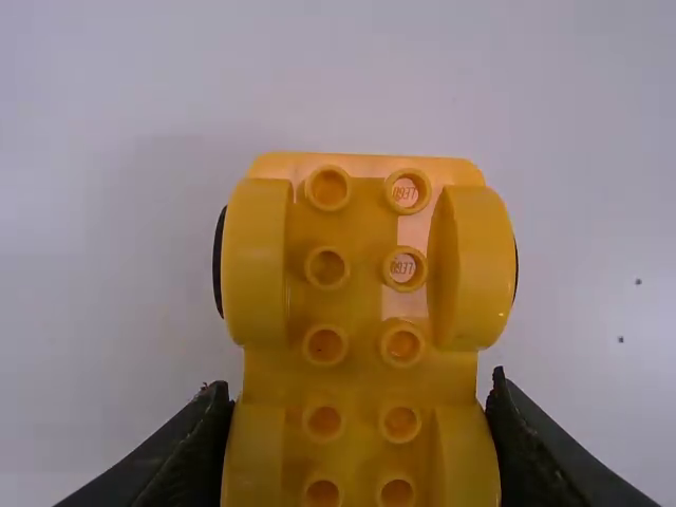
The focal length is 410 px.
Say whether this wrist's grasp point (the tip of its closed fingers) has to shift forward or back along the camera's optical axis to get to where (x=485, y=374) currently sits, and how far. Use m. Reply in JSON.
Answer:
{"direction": "forward", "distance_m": 0.048}

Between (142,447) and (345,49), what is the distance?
0.12 m

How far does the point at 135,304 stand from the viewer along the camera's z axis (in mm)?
134

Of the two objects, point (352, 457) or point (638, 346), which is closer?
point (352, 457)

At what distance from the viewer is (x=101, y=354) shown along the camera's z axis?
0.13m

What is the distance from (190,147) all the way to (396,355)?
0.10 meters

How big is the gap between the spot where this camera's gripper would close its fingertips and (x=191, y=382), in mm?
68

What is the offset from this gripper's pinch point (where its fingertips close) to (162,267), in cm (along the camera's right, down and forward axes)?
(-6.1, -3.1, 3.9)

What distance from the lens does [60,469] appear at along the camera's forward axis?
136mm

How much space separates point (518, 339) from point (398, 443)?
7.8 cm

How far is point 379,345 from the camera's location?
0.08 meters

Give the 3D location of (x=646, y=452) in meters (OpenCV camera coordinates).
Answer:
(0.109, 0.071, 0.149)

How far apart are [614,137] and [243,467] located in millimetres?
150

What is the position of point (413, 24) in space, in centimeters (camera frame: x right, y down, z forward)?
(2.1, -7.5, 13.2)

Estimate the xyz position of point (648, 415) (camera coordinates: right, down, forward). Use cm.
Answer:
(10.9, 5.7, 14.8)

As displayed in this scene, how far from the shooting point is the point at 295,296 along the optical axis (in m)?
0.08

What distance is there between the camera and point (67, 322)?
13.3cm

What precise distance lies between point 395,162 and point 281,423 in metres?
0.06

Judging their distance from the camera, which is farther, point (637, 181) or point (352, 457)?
point (637, 181)

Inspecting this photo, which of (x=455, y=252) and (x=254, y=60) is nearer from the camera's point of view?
(x=455, y=252)

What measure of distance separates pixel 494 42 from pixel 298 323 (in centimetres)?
11.5

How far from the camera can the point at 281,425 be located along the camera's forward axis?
7.9 cm

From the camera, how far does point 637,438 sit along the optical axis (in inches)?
5.83

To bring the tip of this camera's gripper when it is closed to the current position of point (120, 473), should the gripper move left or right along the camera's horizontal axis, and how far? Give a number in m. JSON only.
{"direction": "left", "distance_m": 0.032}

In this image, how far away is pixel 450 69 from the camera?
0.440ft
